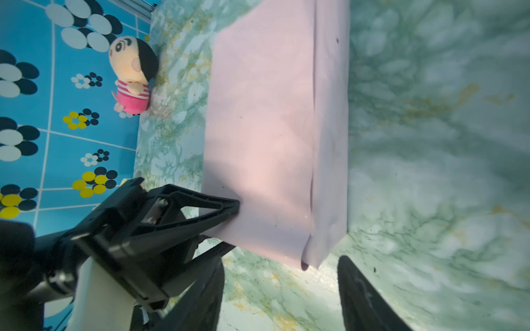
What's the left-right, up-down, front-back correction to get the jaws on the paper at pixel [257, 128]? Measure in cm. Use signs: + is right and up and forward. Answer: (-1.6, 4.2, 8.6)
